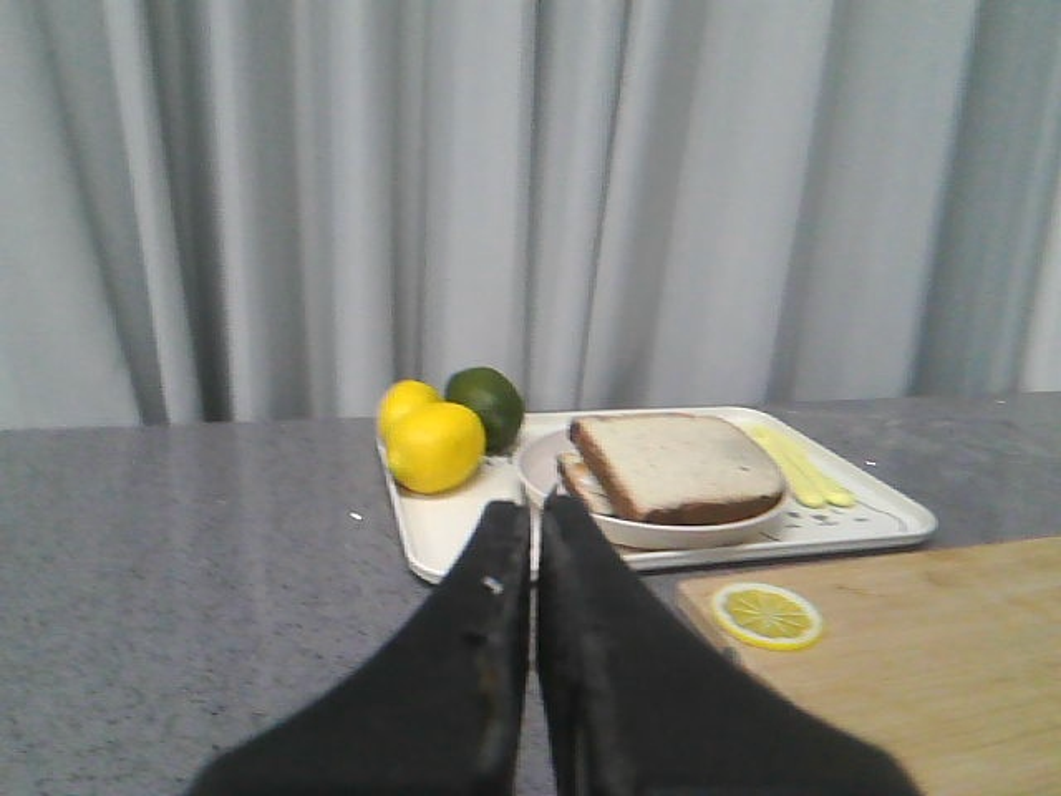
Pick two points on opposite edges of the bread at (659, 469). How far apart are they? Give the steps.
True size ≈ 13.9 cm
Edge pixels: (589, 469), (778, 469)
Apparent size = 778 − 589 = 189 px
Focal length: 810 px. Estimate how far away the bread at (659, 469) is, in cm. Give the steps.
Distance from the camera = focal length × true size ÷ apparent size = 810 × 13.9 ÷ 189 = 59.6 cm
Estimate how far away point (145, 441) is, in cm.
68.0
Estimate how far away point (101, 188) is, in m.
0.679
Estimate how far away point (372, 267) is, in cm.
73.8
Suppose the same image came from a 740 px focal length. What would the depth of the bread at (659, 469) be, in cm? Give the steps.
Distance from the camera = focal length × true size ÷ apparent size = 740 × 13.9 ÷ 189 = 54.4 cm
